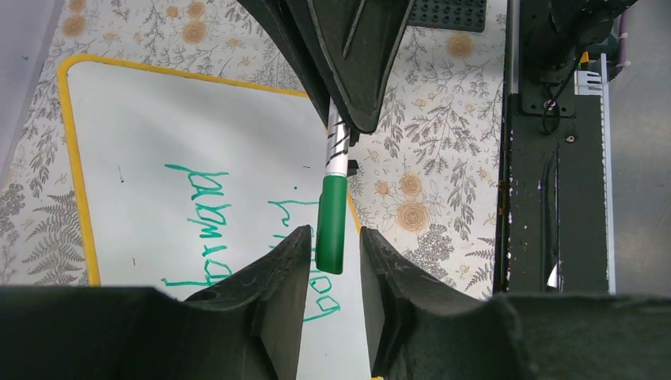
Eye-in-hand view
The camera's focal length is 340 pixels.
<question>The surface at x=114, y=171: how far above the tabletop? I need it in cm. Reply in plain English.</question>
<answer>Its height is 21.4 centimetres.</answer>
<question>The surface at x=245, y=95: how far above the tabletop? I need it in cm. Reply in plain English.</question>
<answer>Its height is 11.2 centimetres.</answer>
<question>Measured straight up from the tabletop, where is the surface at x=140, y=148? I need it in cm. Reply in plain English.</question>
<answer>Its height is 19.8 centimetres.</answer>
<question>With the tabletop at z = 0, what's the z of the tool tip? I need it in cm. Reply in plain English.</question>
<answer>I'd estimate 30.1 centimetres.</answer>
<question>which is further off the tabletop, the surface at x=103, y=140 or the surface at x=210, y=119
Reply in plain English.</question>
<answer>The surface at x=103, y=140 is higher.</answer>
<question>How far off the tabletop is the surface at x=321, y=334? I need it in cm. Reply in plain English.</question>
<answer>It's 10.1 centimetres up.</answer>
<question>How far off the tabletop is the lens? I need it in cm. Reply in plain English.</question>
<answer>The camera is at 45.1 centimetres.</answer>
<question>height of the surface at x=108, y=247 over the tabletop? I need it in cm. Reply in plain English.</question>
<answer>It's 22.1 centimetres up.</answer>
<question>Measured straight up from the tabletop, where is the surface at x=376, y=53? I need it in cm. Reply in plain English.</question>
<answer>Its height is 30.8 centimetres.</answer>
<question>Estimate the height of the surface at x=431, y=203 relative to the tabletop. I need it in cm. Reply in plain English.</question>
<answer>Its height is 0.0 centimetres.</answer>
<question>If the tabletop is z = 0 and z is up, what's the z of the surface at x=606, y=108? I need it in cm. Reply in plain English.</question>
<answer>It's 0.0 centimetres up.</answer>
